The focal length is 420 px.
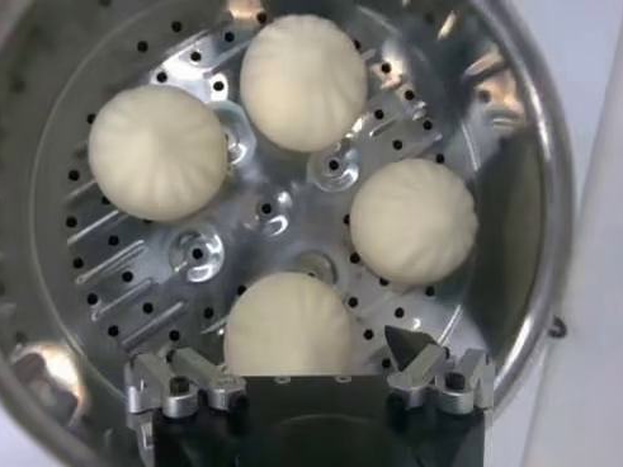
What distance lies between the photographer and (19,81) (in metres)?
0.205

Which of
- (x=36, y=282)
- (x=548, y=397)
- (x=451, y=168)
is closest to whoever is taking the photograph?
(x=36, y=282)

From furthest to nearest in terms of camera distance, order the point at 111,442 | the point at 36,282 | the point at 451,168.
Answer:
the point at 451,168 > the point at 36,282 > the point at 111,442

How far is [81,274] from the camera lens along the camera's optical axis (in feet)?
0.796

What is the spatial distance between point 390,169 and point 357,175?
3.2cm

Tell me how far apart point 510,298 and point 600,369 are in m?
0.291

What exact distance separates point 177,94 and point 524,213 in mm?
196

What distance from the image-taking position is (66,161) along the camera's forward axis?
243mm

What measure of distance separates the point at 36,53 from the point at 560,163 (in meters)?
0.272

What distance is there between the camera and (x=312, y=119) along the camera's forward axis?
22.6 cm

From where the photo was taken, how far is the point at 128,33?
25.0 centimetres

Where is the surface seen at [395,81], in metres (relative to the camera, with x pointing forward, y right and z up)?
(0.275, 0.053, 0.098)

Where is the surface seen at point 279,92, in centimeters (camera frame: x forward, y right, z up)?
(22.2, -1.7, 7.5)

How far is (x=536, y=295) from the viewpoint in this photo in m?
0.212

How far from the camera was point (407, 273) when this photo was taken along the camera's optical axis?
0.235m

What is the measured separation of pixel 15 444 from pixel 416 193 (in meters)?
0.423

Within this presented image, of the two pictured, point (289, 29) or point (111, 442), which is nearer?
point (111, 442)

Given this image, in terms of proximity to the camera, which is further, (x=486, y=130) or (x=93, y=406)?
(x=486, y=130)

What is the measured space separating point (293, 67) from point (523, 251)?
154mm

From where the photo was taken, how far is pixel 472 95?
25.0cm

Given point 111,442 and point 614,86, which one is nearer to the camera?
point 111,442

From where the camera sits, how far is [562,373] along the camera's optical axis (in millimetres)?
433

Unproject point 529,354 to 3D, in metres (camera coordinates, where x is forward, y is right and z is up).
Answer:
(0.206, 0.105, -0.058)
